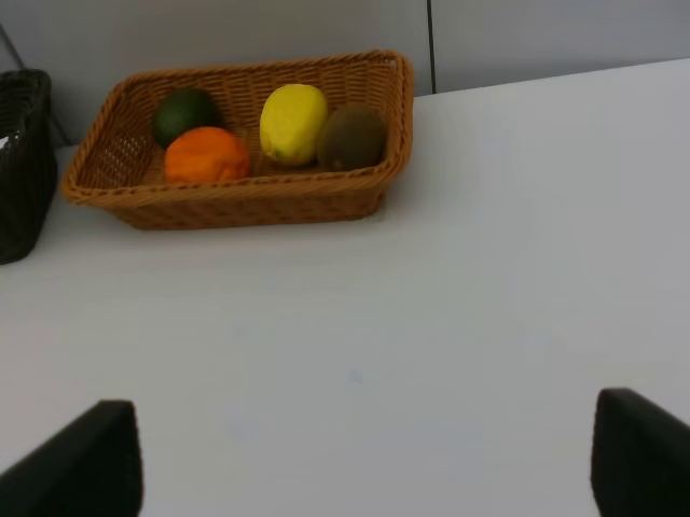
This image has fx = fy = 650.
I'd like the distance from the camera to the spot at pixel 353,159. Answer in a sentence.
The camera is 54 centimetres from the spot at pixel 353,159.
From the camera, how far is the spot at pixel 359,190? Answer in a sentence.
It's roughly 49 centimetres from the lens.
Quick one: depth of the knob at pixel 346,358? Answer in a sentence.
I can't see the knob here.
What's the 3D distance the tan basket at pixel 248,199 to the spot at pixel 532,357? Tell me briefly.
About 23 centimetres apart.
